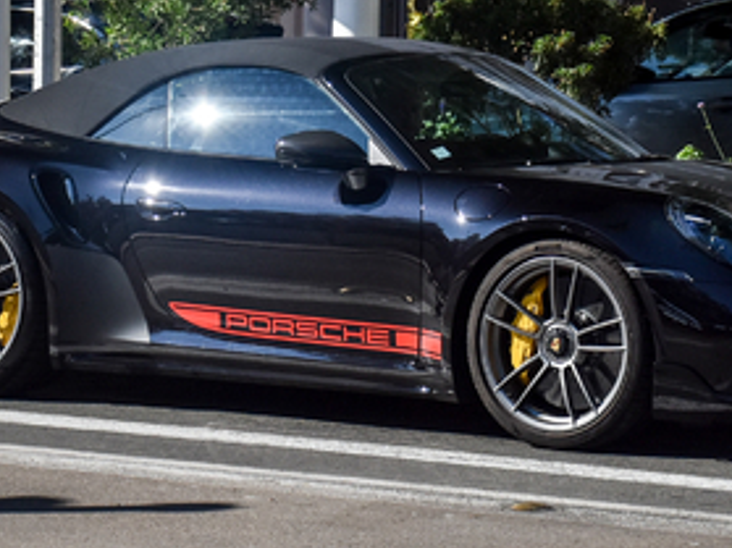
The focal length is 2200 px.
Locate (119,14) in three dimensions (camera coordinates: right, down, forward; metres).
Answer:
(-1.49, -1.56, 13.30)

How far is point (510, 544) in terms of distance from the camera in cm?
564

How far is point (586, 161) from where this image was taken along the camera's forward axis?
7588 millimetres

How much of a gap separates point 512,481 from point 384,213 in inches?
43.7

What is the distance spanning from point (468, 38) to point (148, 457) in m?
6.21

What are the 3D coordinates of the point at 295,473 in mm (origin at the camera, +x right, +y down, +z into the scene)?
(-211, 596, 6657)

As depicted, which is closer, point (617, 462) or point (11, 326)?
point (617, 462)

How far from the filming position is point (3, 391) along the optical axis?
26.6 ft

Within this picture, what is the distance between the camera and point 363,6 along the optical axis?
12290 mm

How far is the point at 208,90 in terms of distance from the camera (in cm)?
784

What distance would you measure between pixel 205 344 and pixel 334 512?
1.63 m

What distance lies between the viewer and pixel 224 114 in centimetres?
778

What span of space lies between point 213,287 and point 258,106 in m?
0.67

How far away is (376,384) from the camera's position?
7.24m

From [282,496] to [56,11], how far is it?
6453 millimetres

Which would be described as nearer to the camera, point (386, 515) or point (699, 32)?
point (386, 515)

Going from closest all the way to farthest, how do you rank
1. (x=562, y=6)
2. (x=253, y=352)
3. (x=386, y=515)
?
1. (x=386, y=515)
2. (x=253, y=352)
3. (x=562, y=6)

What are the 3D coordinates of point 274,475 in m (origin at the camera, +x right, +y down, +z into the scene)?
(-0.27, 0.60, 6.62)

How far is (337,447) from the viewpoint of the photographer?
714cm

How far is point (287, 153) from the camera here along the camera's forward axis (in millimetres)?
7228

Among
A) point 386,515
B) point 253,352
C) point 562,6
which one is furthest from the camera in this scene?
point 562,6

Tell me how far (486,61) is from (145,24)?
216 inches
